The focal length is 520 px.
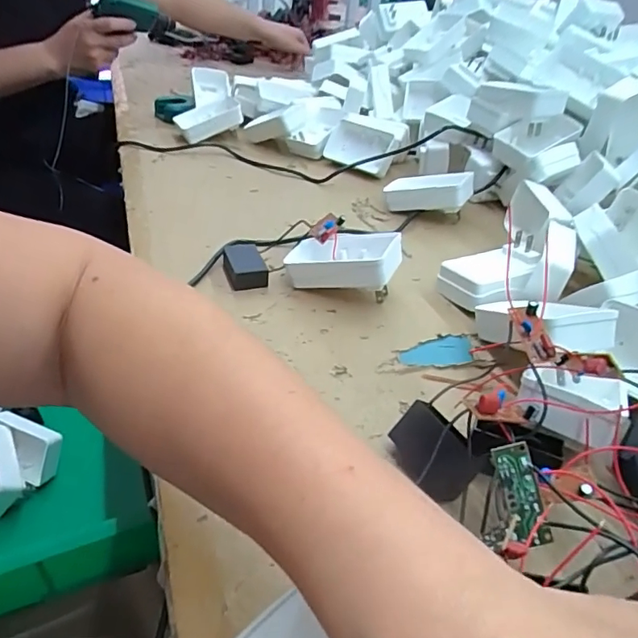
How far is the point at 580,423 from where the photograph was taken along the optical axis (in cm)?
28.2

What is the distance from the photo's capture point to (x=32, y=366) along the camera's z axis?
20.4 cm

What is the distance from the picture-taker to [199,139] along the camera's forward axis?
2.386 ft

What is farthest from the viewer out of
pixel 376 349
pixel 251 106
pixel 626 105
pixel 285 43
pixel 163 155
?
pixel 285 43

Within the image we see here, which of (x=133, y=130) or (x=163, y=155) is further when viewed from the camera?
(x=133, y=130)

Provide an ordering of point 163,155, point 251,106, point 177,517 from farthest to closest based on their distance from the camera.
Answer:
point 251,106 > point 163,155 > point 177,517

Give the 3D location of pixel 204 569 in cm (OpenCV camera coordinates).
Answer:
(-5.3, 11.6, 24.0)

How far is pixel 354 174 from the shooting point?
664mm

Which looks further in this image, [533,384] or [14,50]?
[14,50]

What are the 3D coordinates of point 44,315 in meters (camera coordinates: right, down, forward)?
(-0.106, -0.001, 0.200)

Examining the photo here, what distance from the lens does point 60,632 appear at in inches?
21.93

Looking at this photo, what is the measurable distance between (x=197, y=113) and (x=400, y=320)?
1.666 ft

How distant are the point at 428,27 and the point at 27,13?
0.651m

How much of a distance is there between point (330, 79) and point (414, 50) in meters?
0.132

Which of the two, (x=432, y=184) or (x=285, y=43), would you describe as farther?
(x=285, y=43)

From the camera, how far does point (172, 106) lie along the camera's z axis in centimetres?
78.8

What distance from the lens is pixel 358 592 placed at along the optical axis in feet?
0.431

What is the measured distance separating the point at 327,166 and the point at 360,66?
27.1cm

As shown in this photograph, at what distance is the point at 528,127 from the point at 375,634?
1.889ft

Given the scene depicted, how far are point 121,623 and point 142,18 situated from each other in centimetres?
90.3

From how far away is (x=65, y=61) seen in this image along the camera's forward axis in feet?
2.713

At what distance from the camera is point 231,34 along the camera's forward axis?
1.175 m

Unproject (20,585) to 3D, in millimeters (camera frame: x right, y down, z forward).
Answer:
(-269, 240, 466)
